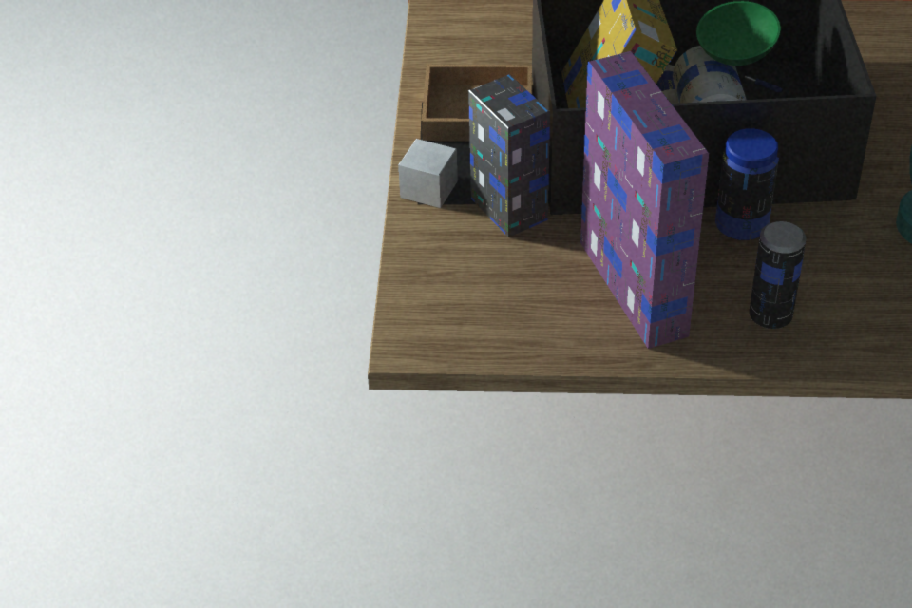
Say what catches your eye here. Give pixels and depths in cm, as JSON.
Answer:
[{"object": "bowl", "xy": [738, 32], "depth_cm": 222.2}, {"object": "can", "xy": [777, 275], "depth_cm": 194.3}]

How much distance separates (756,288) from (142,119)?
1838 mm

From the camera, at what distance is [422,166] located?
2151 millimetres

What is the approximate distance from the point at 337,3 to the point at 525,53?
142.0cm

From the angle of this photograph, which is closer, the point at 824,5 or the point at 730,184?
the point at 730,184

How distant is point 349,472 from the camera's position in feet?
9.132

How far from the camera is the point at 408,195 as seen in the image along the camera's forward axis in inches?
86.07

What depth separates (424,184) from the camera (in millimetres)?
2162

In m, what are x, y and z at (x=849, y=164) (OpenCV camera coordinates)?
(0.504, -0.178, 2.130)

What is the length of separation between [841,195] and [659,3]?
0.351m

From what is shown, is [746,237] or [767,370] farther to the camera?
[746,237]

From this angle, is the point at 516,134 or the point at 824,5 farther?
the point at 824,5

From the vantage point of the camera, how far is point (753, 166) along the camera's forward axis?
2033 millimetres

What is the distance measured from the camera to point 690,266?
6.293 feet

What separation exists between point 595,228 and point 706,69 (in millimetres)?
286

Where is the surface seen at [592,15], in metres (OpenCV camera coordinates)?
(0.189, -0.399, 2.306)

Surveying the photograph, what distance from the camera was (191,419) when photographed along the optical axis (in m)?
2.876

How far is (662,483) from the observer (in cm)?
275.2
